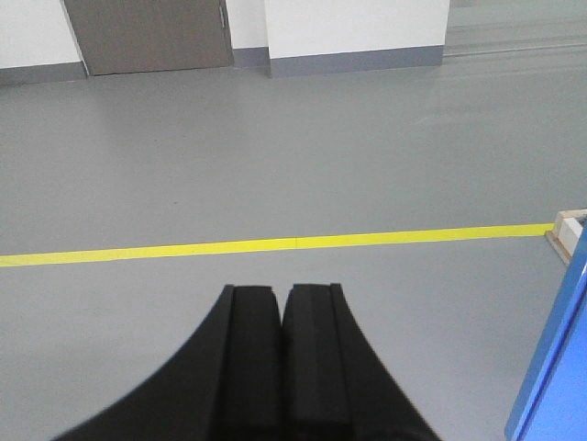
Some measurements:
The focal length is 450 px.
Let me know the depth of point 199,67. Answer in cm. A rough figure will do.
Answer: 282
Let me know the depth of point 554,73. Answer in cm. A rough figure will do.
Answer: 228
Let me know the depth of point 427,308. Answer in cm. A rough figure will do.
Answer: 120
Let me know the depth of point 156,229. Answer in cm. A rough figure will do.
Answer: 158
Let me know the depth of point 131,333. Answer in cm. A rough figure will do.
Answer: 122
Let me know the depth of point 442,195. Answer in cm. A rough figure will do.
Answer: 158
